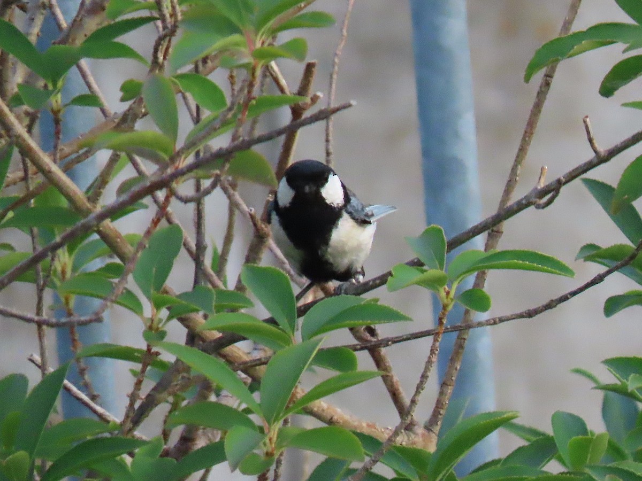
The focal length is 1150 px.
Teleop here, how wide is the small bird perched on branch at [323, 224] so I can set the jaws? I need it in m. Use a full sentence.
Width-wise, the small bird perched on branch at [323, 224] comes in at 0.06 meters.
Tell me the distance from the viewpoint to the small bird perched on branch at [323, 224]. I need it in m. Use a full sentence.
The z-distance from the camera to the small bird perched on branch at [323, 224] is 0.57 meters.
